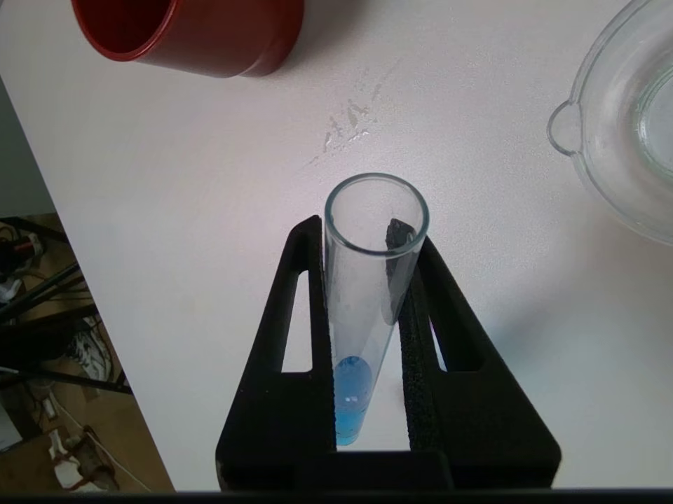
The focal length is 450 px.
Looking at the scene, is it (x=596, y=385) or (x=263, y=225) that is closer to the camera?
(x=596, y=385)

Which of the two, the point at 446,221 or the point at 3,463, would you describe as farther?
the point at 3,463

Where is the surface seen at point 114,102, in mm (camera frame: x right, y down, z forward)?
(-175, -118, 346)

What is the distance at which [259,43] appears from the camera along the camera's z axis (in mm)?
229

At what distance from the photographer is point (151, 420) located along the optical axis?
1.270ft

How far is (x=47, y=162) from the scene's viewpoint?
1.342 ft

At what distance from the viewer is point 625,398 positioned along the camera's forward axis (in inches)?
7.84

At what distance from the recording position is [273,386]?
8.0 centimetres

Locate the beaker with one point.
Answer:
(583, 161)

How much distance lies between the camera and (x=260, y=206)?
0.943 feet

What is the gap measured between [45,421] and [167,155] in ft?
8.511

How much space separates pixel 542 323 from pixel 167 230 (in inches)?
10.26

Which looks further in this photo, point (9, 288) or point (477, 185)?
point (9, 288)

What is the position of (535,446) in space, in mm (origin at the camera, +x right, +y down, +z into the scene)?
(30, 29, 68)

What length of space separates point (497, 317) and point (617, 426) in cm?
6.7

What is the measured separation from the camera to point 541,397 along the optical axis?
21.7cm

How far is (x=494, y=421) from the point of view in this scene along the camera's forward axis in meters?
0.072

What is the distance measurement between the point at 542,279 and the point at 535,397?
0.058 meters
